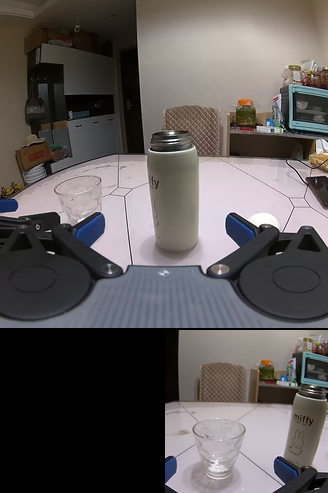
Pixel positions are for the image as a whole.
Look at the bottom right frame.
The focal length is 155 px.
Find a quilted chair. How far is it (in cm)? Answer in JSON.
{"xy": [222, 381], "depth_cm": 134.4}
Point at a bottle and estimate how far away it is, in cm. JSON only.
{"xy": [306, 424], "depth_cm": 23.4}
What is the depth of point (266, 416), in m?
0.589
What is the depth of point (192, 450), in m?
0.345
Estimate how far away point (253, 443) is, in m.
0.387
